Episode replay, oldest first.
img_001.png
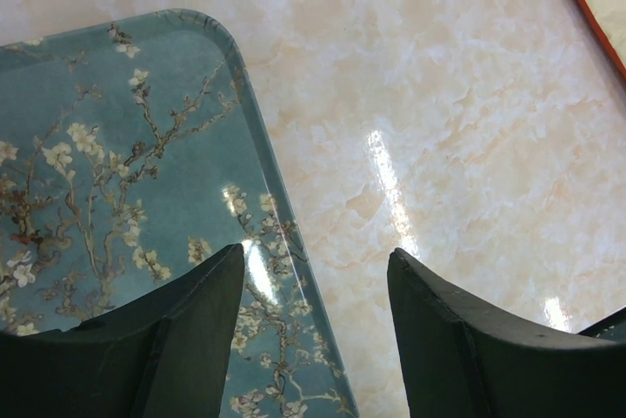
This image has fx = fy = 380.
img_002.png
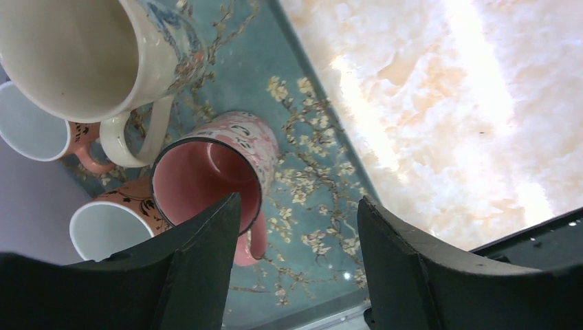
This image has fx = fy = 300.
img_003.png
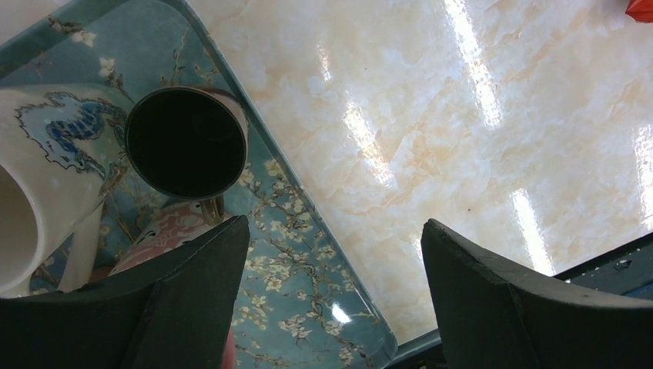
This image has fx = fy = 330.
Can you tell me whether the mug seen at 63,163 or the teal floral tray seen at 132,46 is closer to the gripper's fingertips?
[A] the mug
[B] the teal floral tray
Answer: [A]
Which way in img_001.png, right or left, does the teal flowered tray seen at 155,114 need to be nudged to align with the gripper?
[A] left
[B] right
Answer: [B]
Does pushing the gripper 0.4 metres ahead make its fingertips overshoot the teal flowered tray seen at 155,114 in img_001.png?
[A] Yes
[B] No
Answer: [A]
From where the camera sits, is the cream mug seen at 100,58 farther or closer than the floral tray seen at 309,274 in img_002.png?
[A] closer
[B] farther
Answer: [A]
